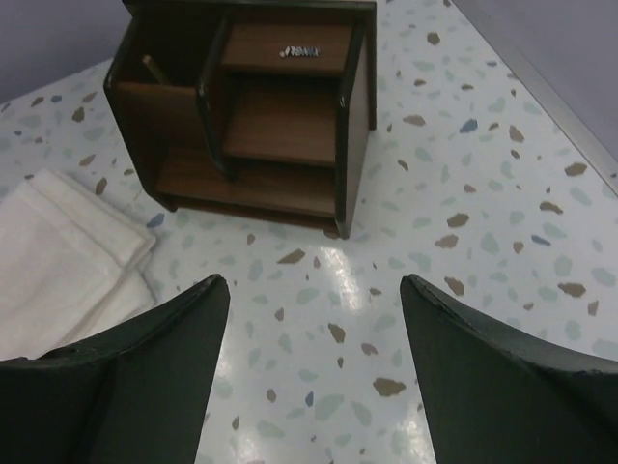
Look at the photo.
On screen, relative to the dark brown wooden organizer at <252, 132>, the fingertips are lower.
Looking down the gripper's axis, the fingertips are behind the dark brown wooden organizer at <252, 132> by 17.3 cm.
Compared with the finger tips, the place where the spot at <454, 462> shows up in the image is lower.
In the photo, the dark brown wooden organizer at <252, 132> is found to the left of the gripper.
